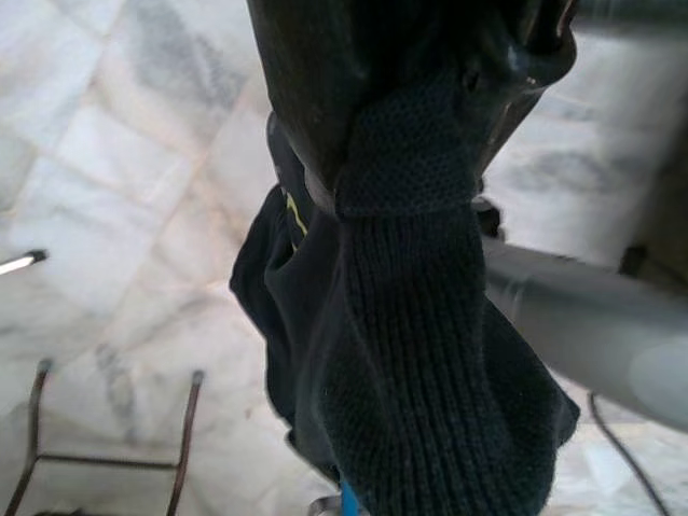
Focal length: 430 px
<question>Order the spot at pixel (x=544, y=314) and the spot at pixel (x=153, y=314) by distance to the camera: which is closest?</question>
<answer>spot at pixel (x=544, y=314)</answer>
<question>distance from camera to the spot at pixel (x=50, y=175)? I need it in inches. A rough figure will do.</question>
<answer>35</answer>
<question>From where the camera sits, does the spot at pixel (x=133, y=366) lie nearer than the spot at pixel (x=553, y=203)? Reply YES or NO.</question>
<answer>NO</answer>
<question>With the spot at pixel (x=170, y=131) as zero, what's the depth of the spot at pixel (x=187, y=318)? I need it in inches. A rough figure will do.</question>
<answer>7</answer>
